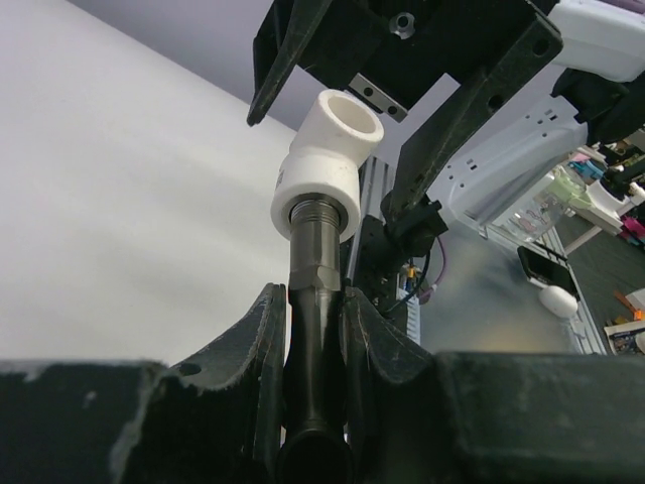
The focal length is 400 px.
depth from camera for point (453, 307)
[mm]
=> Roughly 654 mm from the viewpoint.
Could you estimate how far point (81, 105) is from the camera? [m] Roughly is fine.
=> About 0.54 m.
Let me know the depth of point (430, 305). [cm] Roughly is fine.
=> Maybe 63 cm.
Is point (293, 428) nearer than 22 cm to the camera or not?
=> Yes.
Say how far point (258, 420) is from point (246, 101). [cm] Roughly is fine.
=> Roughly 79 cm.
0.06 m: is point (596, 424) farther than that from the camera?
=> No.
